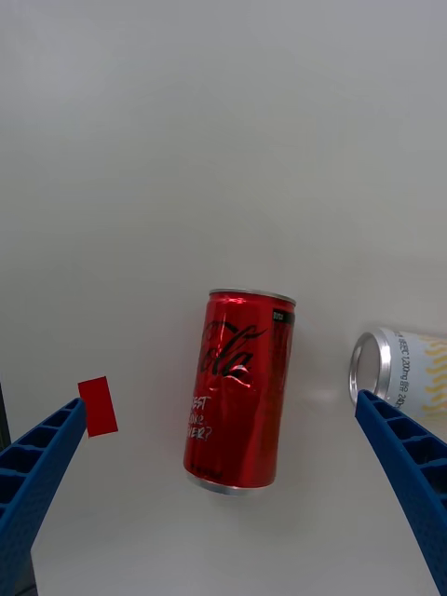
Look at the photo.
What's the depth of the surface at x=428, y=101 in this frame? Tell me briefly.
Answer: Close to 27.1 cm.
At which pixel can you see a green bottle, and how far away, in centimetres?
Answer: This image doesn't seem to have a green bottle in it.
